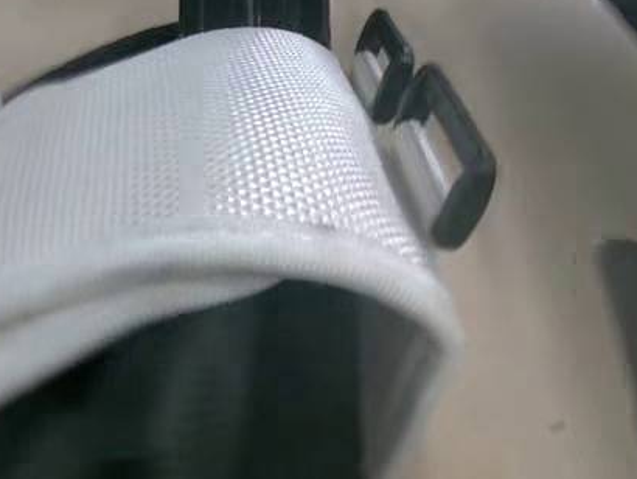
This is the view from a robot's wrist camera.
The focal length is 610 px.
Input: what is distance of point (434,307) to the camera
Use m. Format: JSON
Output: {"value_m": 0.080}
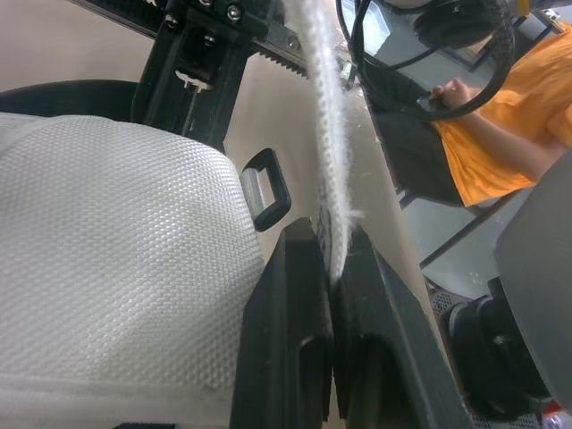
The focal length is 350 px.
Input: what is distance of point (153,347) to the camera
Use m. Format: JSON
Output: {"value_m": 0.068}
